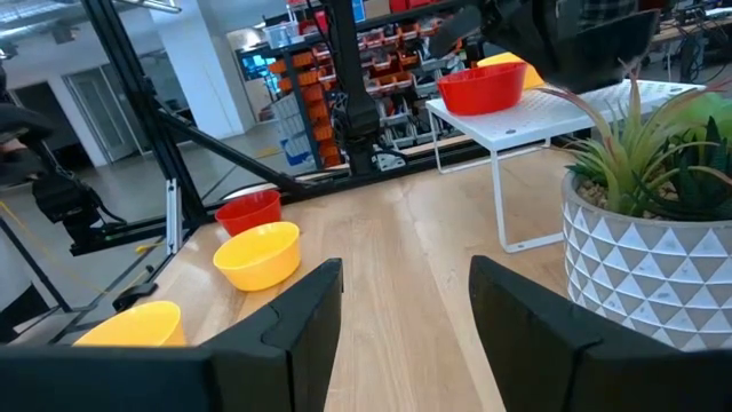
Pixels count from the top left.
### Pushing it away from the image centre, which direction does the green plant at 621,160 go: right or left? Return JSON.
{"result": "right"}

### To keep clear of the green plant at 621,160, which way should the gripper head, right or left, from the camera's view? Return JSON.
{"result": "left"}

